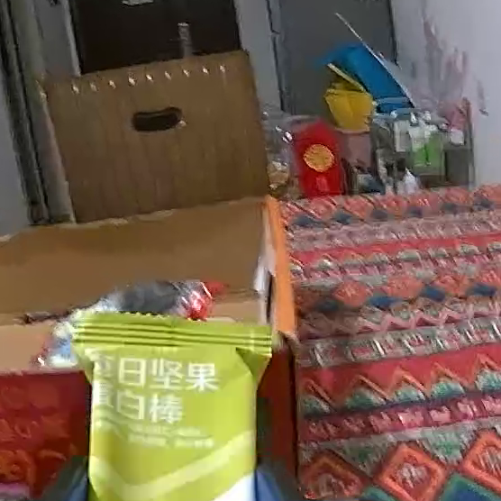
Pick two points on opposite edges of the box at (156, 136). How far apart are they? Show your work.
Physical size ~ 36.9 cm
Edge pixels: (59, 152), (260, 121)
Size in the image = sqrt((260 - 59)**2 + (152 - 121)**2) = 203 px
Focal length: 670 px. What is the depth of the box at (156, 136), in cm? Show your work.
Depth = focal length * physical size / size in the image = 670 * 36.9 / 203 = 121.8 cm
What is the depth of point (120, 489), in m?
0.122
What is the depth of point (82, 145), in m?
1.169
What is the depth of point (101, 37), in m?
4.564
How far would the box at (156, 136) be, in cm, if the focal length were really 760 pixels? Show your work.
Depth = focal length * physical size / size in the image = 760 * 36.9 / 203 = 138.1 cm
